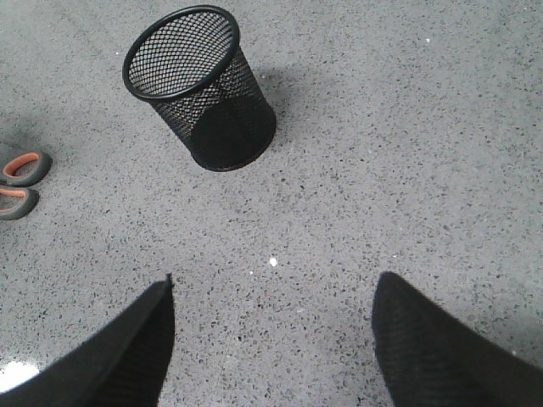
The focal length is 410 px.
**Question:** How far does the arm still need to advance before the fingertips are even with the scissors near (12, 181)? Roughly is fine. Tell me briefly.
**Answer:** I'd say 30 cm.

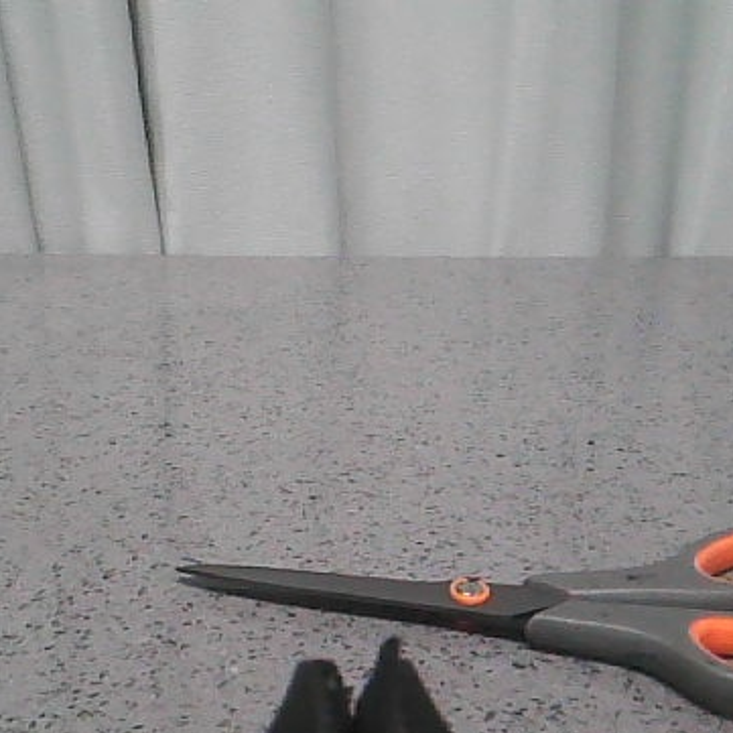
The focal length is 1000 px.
**Question:** How far does the arm still need to advance before the fingertips are even with the scissors near (671, 620)? Roughly is fine. Tell me briefly.
**Answer:** I'd say 12 cm.

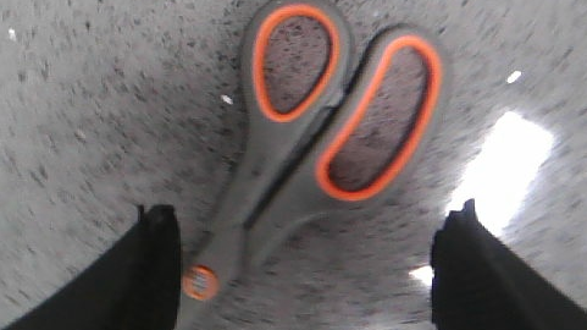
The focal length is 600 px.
**Question:** How far does the arm still need to advance before the fingertips are even with the scissors near (281, 188)? Roughly is fine. Tell me briefly.
**Answer:** I'd say 9 cm.

